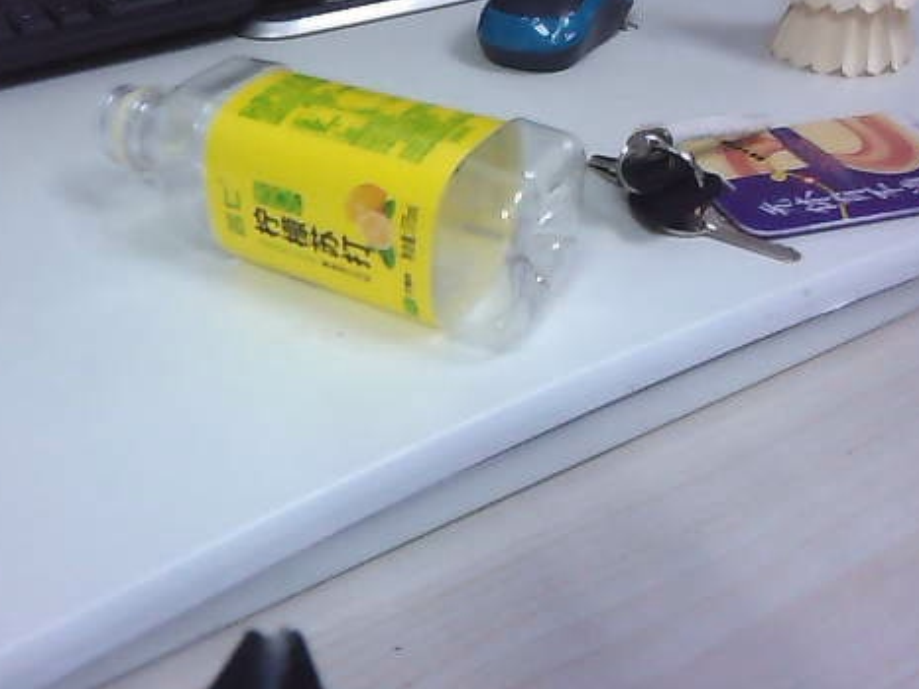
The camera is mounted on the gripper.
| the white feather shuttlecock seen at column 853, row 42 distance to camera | 0.402 metres. |
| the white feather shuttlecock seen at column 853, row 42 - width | 0.026 metres. |
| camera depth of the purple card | 0.329 metres. |
